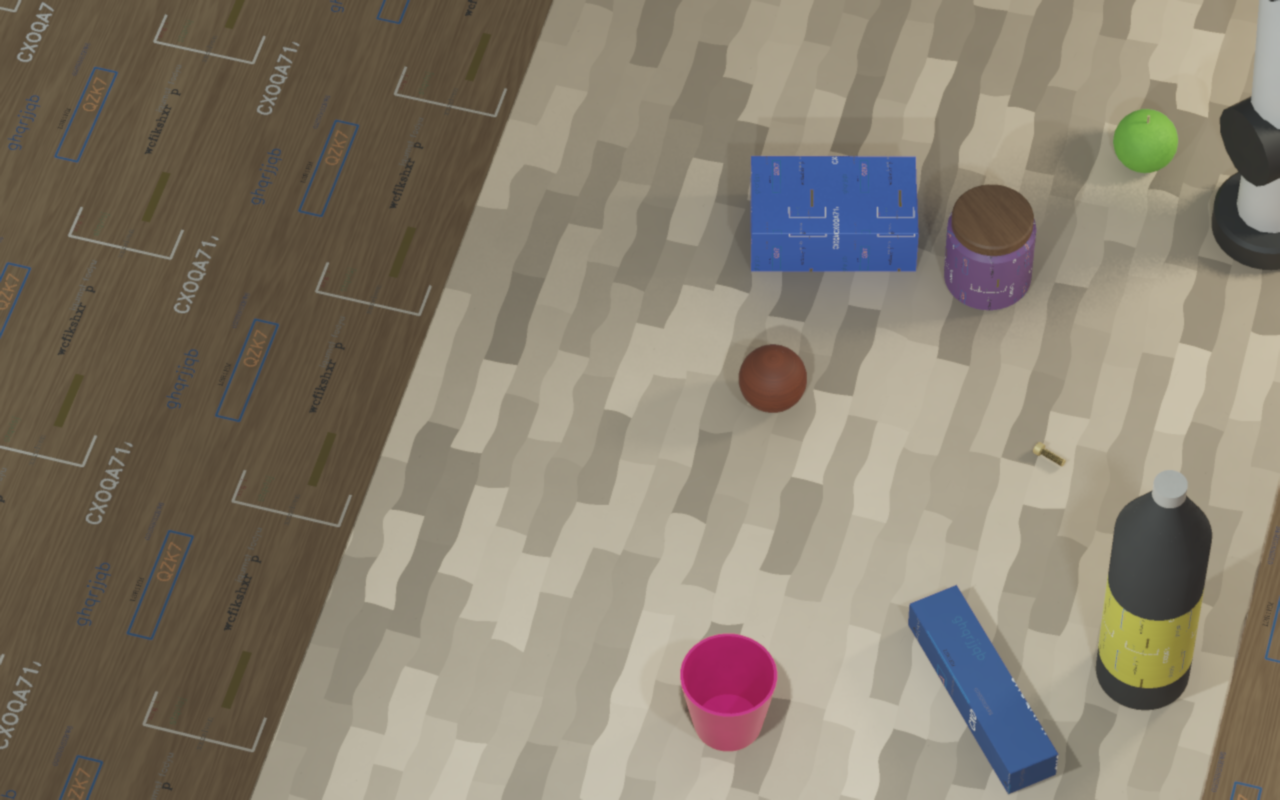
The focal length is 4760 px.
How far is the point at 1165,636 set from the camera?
4324 millimetres

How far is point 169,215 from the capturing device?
5605 mm

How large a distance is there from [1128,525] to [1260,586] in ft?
3.564

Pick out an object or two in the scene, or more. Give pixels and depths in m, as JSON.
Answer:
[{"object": "ball", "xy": [772, 378], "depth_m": 4.575}, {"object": "box", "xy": [834, 213], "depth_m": 4.686}]

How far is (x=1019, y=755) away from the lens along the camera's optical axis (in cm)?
435.7

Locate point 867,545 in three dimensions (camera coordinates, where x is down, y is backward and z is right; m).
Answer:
(0.139, -4.536, 0.217)

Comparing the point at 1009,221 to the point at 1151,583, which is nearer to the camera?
the point at 1151,583

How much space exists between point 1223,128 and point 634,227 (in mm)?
594

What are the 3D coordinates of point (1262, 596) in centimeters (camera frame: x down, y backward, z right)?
(21.8, -528.9, 69.1)

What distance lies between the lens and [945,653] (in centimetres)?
442.1

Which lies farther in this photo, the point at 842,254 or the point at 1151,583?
the point at 842,254

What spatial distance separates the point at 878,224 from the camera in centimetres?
467.8

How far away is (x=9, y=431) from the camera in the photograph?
213.73 inches

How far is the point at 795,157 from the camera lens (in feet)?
15.506

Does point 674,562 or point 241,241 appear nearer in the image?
point 674,562

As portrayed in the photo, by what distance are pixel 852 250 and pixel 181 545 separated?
1.017 meters

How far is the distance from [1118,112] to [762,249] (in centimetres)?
41.8

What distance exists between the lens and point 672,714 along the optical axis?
4.430 m
